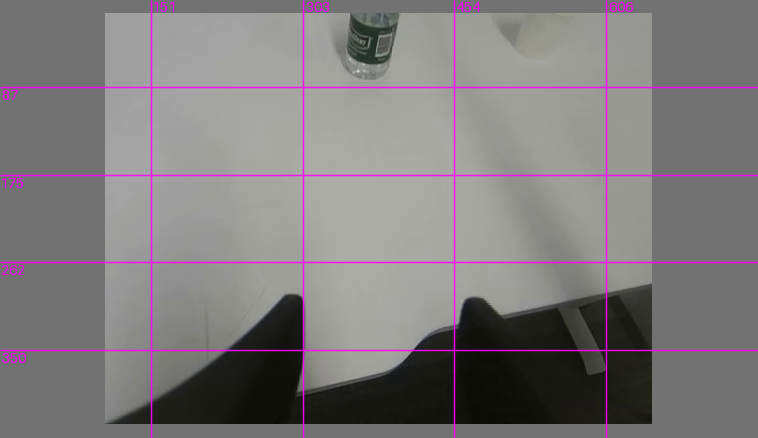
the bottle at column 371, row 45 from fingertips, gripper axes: left 1.3 cm, up 6.8 cm and forward 41.1 cm
